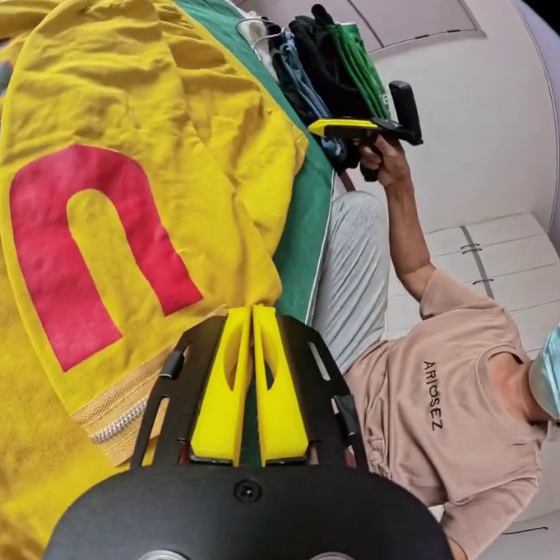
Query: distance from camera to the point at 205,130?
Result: That's 28.6 cm.
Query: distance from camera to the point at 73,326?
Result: That's 11.8 cm.
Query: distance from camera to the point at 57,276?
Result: That's 11.6 cm.
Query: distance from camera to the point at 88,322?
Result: That's 12.8 cm.
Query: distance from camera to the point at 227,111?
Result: That's 32.1 cm.
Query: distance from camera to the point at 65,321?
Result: That's 11.5 cm.
